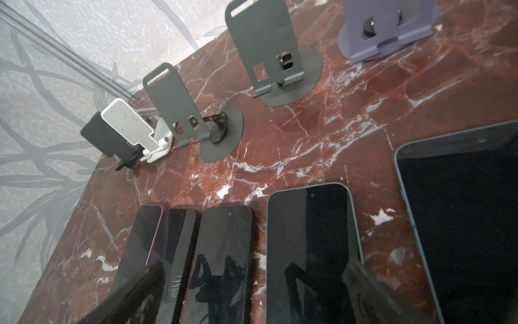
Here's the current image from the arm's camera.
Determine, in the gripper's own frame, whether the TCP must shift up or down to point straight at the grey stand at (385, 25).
It's up in the gripper's frame.
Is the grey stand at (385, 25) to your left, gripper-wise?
no
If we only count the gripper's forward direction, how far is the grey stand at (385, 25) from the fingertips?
Estimated 5.0 in.
